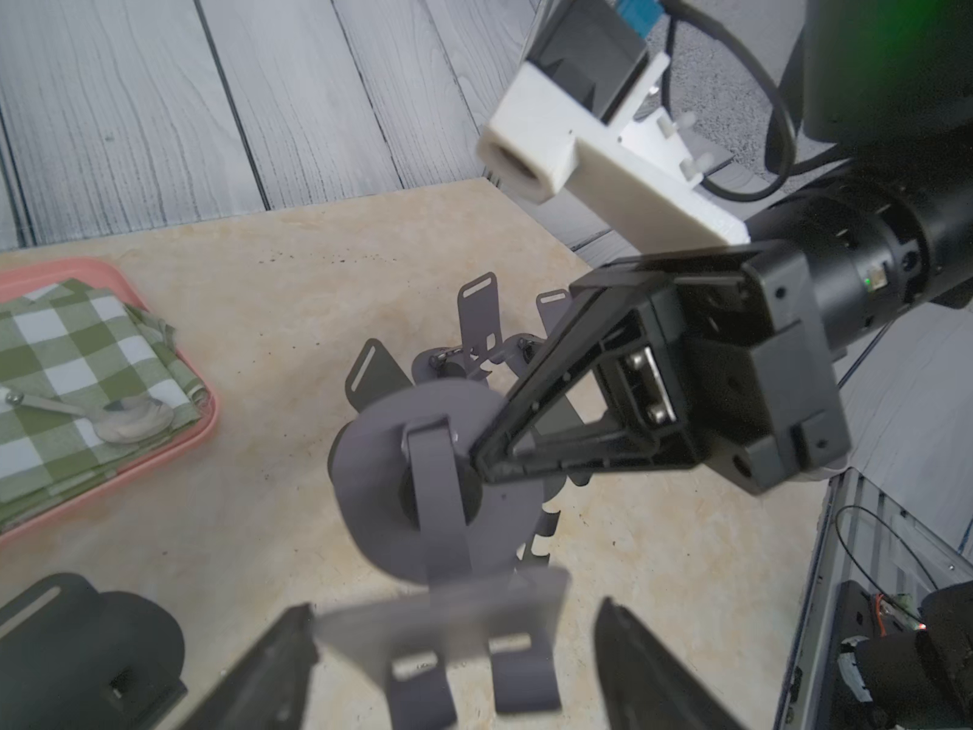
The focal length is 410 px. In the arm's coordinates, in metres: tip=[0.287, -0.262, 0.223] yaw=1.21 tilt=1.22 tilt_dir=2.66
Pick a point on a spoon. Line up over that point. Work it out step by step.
Spoon: pixel (131, 420)
Going straight down, the gripper lands at: (331, 718)
Offset right in the image ~ -0.170 m
Offset up in the image ~ 0.151 m
Image right, in the arm's axes = (cos(yaw), sin(yaw)) = (cos(1.21), sin(1.21)) = (0.353, 0.936)
Image up, in the arm's axes = (-sin(yaw), cos(yaw)) = (-0.936, 0.353)
Move = offset right * image right + offset up * image up = -0.170 * (0.353, 0.936) + 0.151 * (-0.936, 0.353) = (-0.201, -0.106) m
New position = tip + move = (0.287, -0.262) + (-0.201, -0.106) = (0.086, -0.368) m
Distance to move = sqrt((-0.201)**2 + (-0.106)**2) = 0.227 m
Lined up before the move (within 0.02 m)? 0.227 >= 0.02, so no
